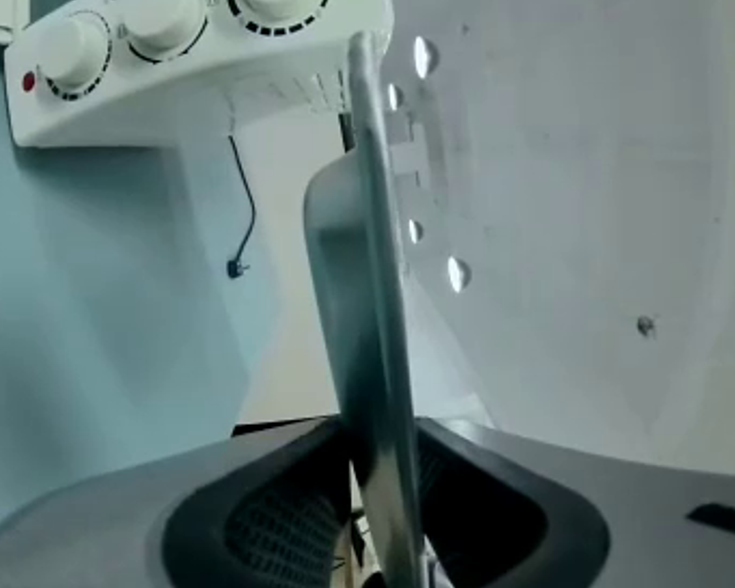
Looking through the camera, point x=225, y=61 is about 5.2 inches away.
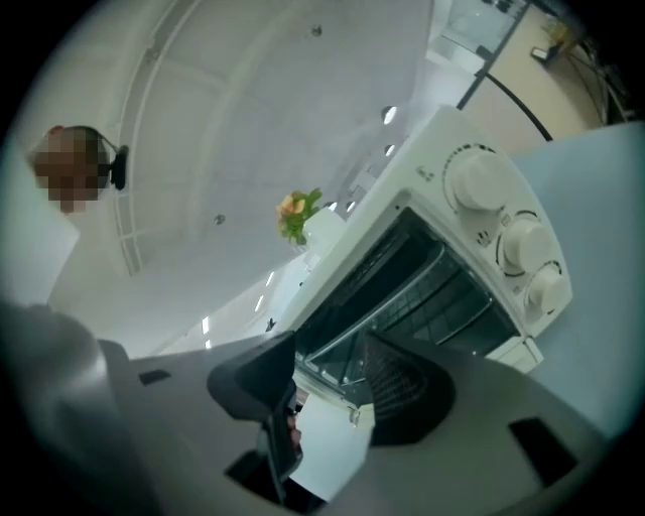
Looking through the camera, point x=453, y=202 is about 3.1 inches away.
